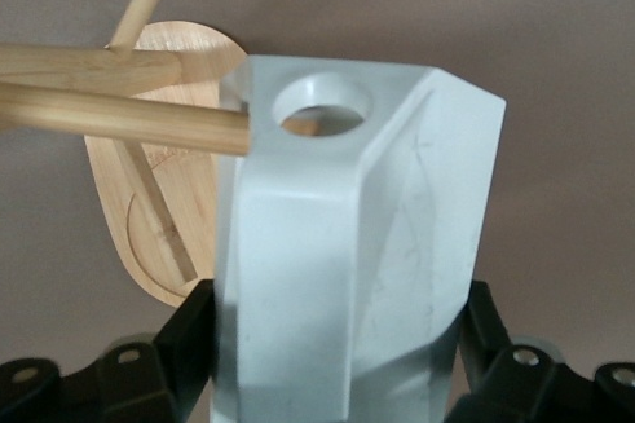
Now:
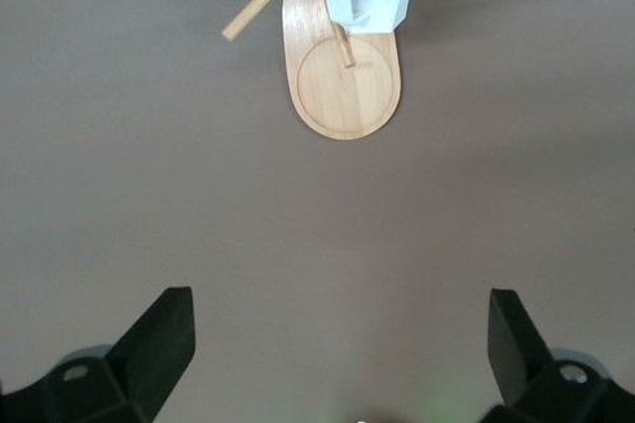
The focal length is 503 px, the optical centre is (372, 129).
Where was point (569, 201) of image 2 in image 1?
[565, 328]
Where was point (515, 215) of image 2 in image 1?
hidden
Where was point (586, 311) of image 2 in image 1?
out of view
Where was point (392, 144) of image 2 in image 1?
hidden
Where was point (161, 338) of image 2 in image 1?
on the gripper
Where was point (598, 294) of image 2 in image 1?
out of view
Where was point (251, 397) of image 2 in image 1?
out of view
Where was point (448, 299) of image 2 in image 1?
out of view
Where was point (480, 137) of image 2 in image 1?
hidden
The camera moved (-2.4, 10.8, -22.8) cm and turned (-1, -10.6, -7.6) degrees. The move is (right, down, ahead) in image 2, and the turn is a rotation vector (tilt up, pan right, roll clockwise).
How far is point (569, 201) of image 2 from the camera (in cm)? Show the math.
In image 1: (565, 328)
Lens distortion: small
Corrected for the turn = (565, 328) rotated by (1, 10.6, 7.6) degrees = (648, 367)
Disparity in y = 367 - 201 = 166 px
Pixels from centre = 367 - 129 = 238 px
Depth = (focal length × move down - pixels from centre × move ahead) / disparity = (503 × 10.8 - 238 × (-22.8)) / 166 = (5432.4 - (-5426.4)) / 166 = 10858.8 / 166 = 65.4 cm
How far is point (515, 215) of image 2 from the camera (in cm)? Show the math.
In image 1: hidden, so can't triangulate
Depth ≈ 65.4 cm
